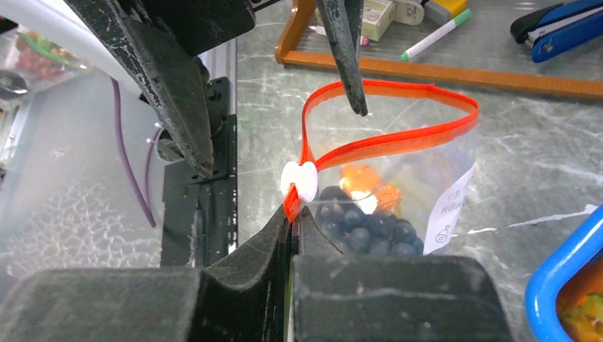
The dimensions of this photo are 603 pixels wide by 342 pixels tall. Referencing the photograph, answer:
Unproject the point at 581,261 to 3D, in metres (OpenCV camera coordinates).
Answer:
(0.199, 0.064, 0.225)

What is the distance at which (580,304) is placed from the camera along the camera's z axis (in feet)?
0.807

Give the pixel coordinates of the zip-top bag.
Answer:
(402, 188)

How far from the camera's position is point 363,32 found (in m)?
0.498

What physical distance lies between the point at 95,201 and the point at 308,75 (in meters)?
0.416

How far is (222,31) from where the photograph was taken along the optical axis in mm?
168

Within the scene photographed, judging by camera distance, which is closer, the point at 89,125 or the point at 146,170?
the point at 146,170

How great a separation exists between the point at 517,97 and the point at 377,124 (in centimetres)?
18.3

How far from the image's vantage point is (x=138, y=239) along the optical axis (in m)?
0.494

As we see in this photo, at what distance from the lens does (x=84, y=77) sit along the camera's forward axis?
2.351ft

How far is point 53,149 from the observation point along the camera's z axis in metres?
0.643

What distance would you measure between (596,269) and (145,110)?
2.187ft

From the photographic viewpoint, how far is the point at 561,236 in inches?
13.43

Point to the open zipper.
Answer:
(391, 142)

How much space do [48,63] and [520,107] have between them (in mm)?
925

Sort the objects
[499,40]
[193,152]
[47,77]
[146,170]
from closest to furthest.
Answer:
1. [193,152]
2. [499,40]
3. [146,170]
4. [47,77]

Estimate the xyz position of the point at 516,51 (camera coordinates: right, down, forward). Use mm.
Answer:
(296, -164, 439)

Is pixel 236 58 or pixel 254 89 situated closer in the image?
pixel 254 89

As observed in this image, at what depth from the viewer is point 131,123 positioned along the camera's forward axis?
608 millimetres
